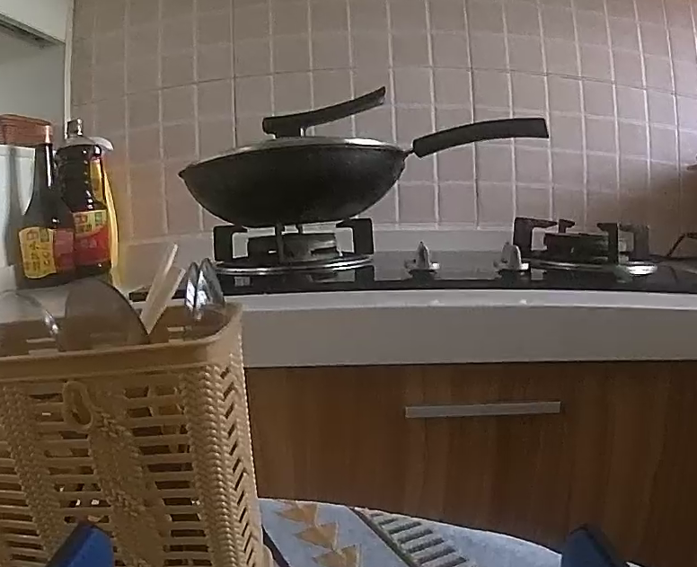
Query: dist the black wok at (289, 180) to the kitchen counter at (524, 323) in millimetres? No need to be exact.
Result: About 342mm
Query: dist the spot at pixel (619, 287) to the basket at (83, 463) in millimetres? No need to be exact.
Result: About 532mm
Query: dist the spot at pixel (103, 309) to the spot at pixel (185, 190) in millimetres? No need to be exact.
Result: About 913mm
Query: dist the spot at pixel (210, 419) to the spot at pixel (511, 364) in millimetres? No need to be exact.
Result: About 333mm
Query: dist the spot at pixel (622, 128) to the spot at pixel (484, 475) in millimetres? No need to be exact.
Result: About 849mm
Query: What's the distance from my viewpoint to the basket at (83, 463) in millimetres? No need to be exact.
Result: About 206mm
